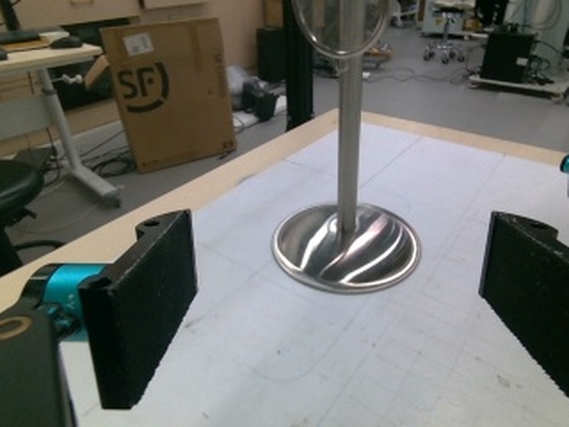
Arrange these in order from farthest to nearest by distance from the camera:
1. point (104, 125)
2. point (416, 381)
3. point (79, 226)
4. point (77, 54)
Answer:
point (104, 125) → point (79, 226) → point (77, 54) → point (416, 381)

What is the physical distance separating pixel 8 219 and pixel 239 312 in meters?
0.895

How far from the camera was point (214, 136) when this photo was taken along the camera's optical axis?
2045 mm

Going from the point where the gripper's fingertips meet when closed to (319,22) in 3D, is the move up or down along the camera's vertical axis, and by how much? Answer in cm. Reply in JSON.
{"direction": "up", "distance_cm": 14.7}

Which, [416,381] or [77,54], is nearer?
[416,381]

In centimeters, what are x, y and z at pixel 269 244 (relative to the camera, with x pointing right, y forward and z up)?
(-1.5, 39.5, -3.2)

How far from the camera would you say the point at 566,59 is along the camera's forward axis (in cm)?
326.1

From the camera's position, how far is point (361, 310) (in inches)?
12.49

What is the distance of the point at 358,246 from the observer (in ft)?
1.219

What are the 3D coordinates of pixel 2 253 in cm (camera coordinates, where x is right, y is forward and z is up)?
(-76.4, 107.4, -10.9)

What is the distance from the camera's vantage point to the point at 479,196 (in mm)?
453

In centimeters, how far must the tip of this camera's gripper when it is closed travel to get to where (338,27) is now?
22.0

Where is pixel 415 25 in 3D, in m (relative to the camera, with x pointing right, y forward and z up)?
(1.626, 4.702, 2.332)

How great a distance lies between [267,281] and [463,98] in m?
2.869

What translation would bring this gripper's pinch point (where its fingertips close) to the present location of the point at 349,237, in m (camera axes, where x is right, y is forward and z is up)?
(0.050, 0.267, -0.016)

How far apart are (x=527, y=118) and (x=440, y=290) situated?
256.2 cm

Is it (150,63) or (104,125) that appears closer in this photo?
(150,63)

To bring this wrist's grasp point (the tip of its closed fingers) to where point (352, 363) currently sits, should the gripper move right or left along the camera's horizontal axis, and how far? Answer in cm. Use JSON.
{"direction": "right", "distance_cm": 3.5}

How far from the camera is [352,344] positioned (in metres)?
0.290

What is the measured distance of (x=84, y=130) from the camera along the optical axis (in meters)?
2.502

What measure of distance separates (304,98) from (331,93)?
1616 millimetres

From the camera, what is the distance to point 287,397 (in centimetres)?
25.8

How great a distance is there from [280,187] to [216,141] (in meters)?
1.655

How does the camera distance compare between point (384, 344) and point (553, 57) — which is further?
point (553, 57)

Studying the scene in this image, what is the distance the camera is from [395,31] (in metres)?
4.892

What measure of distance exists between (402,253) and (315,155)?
0.795ft

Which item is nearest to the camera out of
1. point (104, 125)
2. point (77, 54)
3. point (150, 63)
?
point (77, 54)
